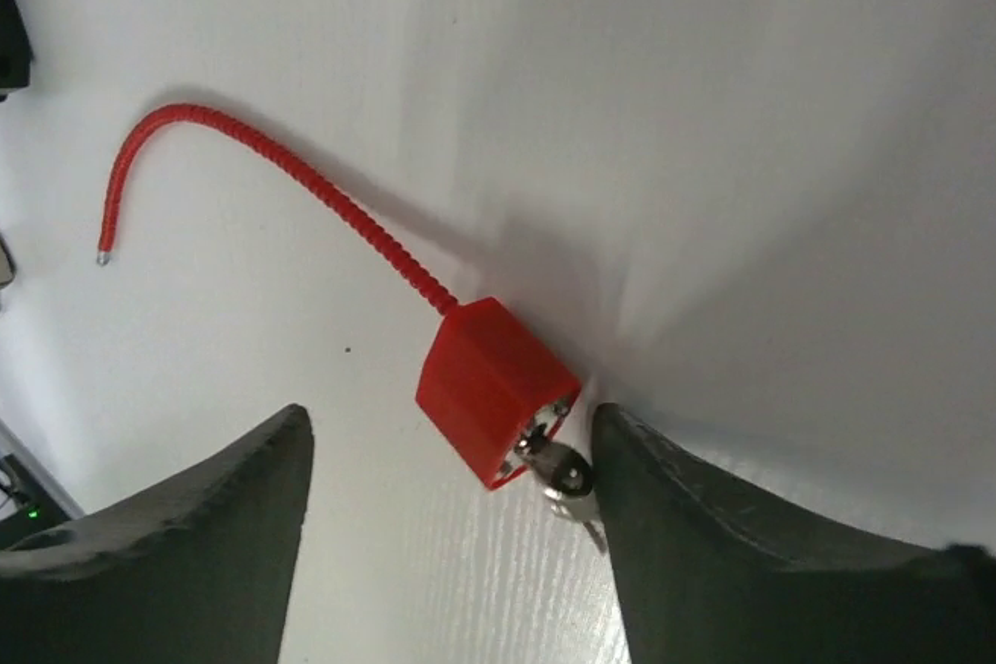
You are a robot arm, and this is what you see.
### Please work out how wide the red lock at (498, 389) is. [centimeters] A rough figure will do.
3 centimeters

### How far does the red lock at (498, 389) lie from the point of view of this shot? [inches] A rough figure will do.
6 inches

